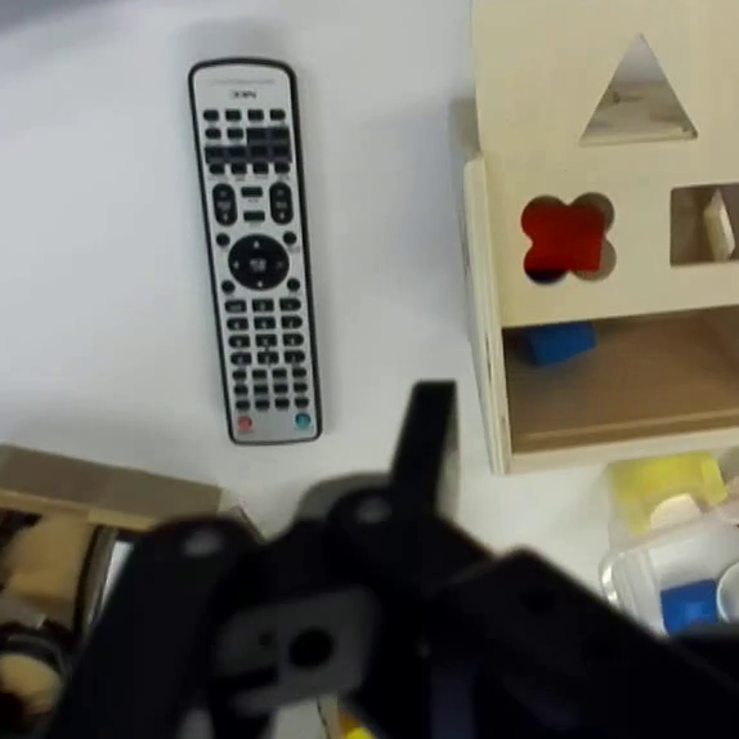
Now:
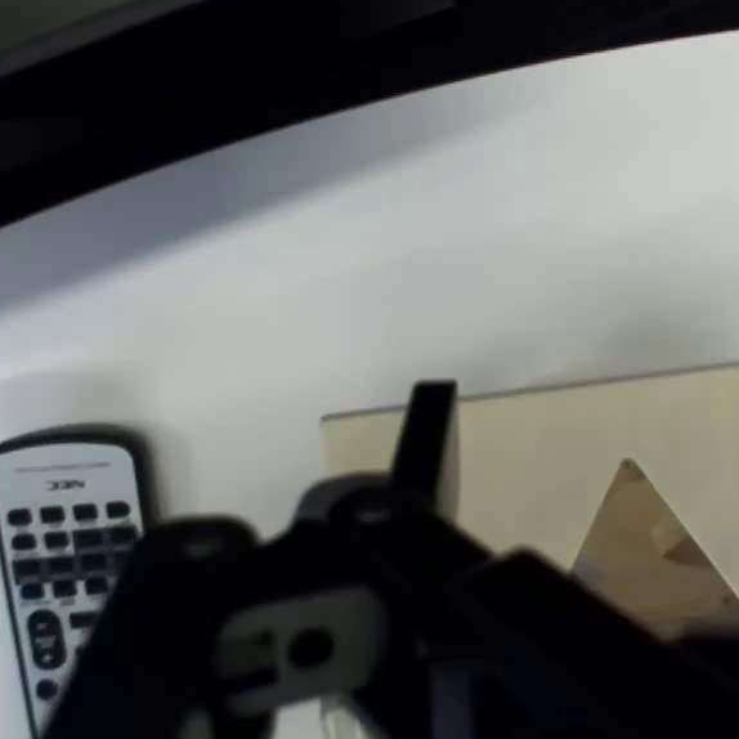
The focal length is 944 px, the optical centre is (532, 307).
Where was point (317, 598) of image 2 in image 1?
on the gripper
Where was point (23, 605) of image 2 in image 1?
[210, 179]
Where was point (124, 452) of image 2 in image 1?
[284, 74]
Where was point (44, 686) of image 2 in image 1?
[221, 237]
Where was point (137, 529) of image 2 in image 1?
[288, 130]
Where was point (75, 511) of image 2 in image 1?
[248, 114]
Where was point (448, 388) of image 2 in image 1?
on the gripper
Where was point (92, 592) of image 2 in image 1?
[255, 172]
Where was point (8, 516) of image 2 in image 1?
[203, 114]
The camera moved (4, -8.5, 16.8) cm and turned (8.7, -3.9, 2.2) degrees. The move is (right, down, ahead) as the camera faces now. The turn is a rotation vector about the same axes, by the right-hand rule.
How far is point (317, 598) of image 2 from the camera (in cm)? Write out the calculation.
In image 1: it moves with the camera, so can't triangulate
Estimated depth ≈ 11.2 cm
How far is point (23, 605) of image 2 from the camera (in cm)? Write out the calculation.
In image 1: (210, 179)
Lens distortion: small
Corrected for the turn = (210, 179) rotated by (-8.7, 3.9, -2.2) degrees = (281, 335)
Shift in y = 335 − 605 = -270 px
Pixels from centre = 335 − 307 = 28 px
Depth = (focal length × move down − pixels from centre × move ahead) ÷ shift = (944 × (-8.5) − 28 × 16.8) ÷ (-270) = (-8024 − 470.4) ÷ (-270) = -8494.4 ÷ (-270) = 31.5 cm
